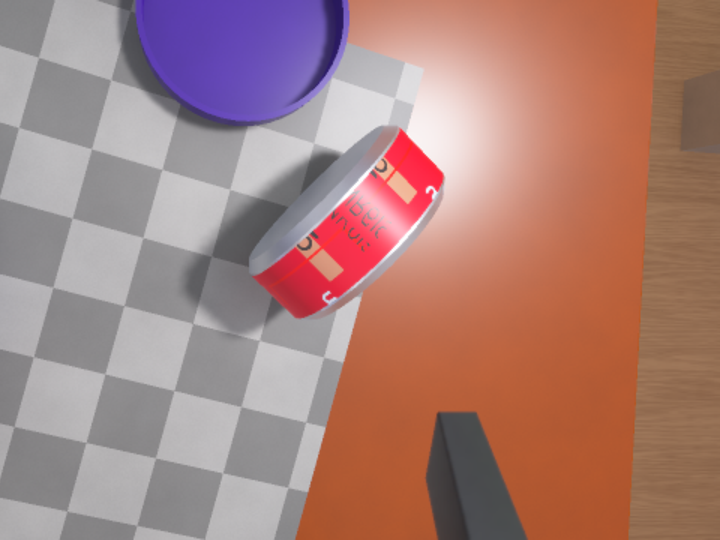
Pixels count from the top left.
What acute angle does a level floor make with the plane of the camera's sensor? 15°
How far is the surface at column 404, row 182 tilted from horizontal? 27°
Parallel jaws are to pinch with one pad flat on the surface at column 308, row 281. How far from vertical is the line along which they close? 47°
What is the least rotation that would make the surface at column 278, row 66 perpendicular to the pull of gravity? 0°
